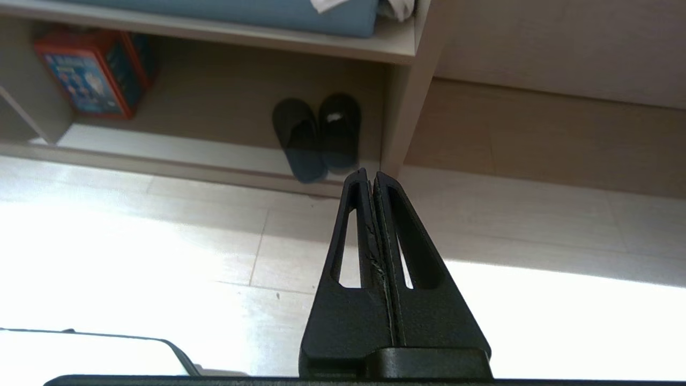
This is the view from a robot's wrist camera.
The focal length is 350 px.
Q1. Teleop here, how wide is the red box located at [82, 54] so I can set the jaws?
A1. About 6.9in.

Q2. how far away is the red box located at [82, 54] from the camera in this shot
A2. Somewhere near 29.0in.

